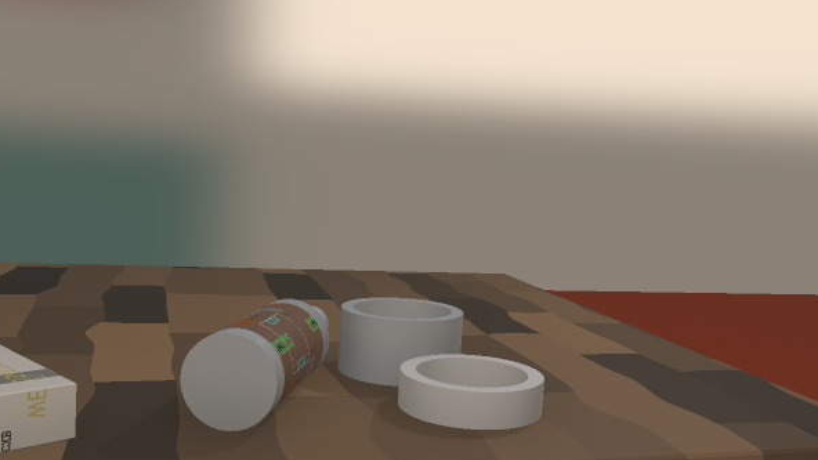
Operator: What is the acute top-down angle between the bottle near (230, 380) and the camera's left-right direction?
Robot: 81°.
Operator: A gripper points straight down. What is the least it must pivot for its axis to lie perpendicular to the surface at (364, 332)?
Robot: 90°.
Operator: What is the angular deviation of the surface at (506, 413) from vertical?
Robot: 0°.
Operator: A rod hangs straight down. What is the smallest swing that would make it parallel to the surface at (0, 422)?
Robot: 0°.
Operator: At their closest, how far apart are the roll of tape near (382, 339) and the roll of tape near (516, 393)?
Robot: 0.4 centimetres.
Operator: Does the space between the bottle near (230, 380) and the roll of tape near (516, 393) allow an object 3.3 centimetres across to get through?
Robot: Yes.
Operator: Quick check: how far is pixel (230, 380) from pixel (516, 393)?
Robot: 17.5 centimetres.
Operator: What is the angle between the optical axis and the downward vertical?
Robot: 85°.
